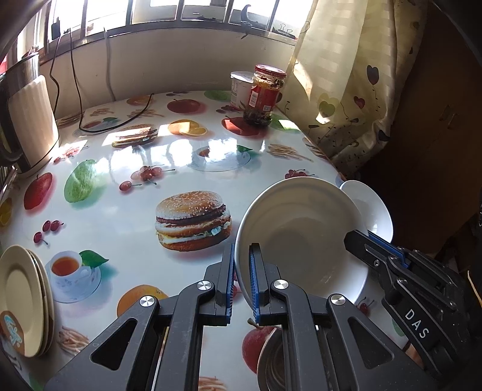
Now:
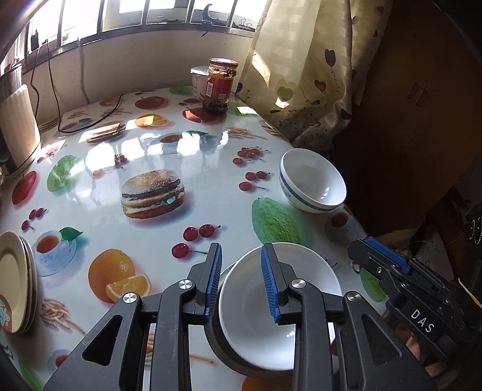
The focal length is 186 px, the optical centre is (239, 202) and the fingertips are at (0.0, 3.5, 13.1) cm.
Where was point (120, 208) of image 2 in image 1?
[154, 236]
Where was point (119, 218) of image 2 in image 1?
[153, 247]
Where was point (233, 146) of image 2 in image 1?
[279, 167]
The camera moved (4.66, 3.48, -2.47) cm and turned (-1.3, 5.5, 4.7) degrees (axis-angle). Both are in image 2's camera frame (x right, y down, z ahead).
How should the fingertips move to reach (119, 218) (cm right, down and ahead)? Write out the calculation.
In image 1: (153, 247)
Lens distortion: too large to triangulate
Estimated depth ≈ 20.3 cm
Right of the camera ≈ -15.6 cm
Down from the camera ≈ 2.1 cm
Offset = (right, down, depth) - fingertips = (-15.6, 2.1, 20.3) - (0.0, 3.5, 13.1) = (-15.6, -1.4, 7.2) cm
Between the fingers? no
